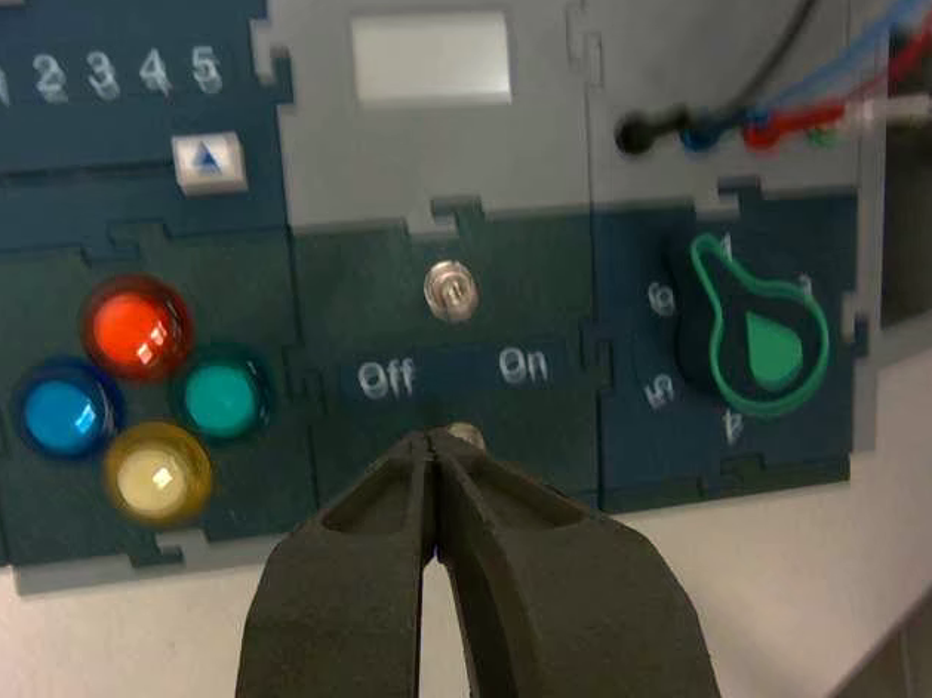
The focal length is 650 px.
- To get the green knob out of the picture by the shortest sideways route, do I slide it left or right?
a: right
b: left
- a: right
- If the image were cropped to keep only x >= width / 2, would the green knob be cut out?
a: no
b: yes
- a: no
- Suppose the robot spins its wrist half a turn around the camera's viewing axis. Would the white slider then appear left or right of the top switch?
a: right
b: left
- a: right
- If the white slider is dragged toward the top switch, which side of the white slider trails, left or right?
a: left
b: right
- a: left
